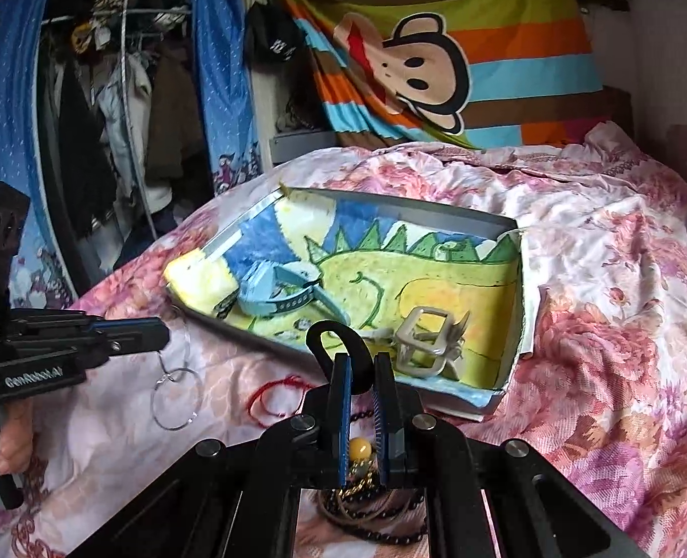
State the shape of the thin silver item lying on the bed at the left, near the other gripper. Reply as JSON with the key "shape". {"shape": "round hoop"}
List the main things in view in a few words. Bed, painted box, hair clips, beaded jewelry, hoop, grippers, hanging clothes, monkey-print cloth.
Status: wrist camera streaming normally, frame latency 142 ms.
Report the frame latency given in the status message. The frame latency is 142 ms.
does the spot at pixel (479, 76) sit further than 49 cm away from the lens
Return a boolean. True
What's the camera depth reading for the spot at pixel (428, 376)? ~19.7 cm.
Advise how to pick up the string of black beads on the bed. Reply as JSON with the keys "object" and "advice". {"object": "string of black beads", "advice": "Pinch it gently and lift slowly so it doesn't snag on the other strands or snap."}
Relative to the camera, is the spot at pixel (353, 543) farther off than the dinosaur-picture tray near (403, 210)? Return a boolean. False
